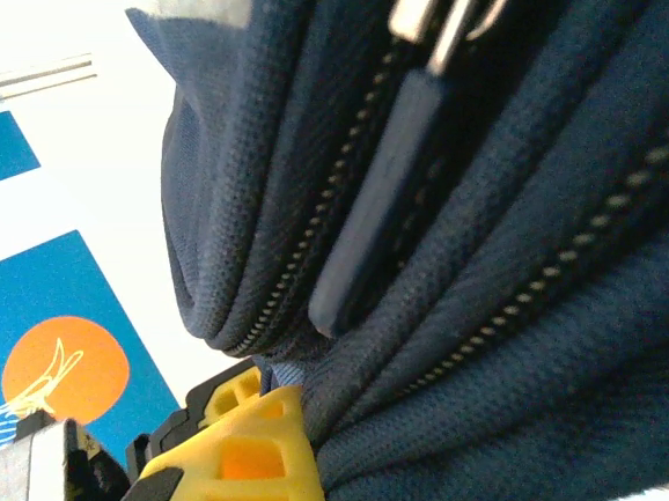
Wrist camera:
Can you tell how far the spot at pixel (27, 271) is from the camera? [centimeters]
Around 65.3 centimeters
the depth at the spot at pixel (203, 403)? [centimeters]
Around 18.9 centimeters
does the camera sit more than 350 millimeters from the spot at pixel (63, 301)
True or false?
True
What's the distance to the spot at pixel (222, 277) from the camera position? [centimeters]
Around 7.2 centimeters
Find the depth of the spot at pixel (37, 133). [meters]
Around 0.696 meters
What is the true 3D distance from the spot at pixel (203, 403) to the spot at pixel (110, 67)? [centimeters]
Around 62.8 centimeters
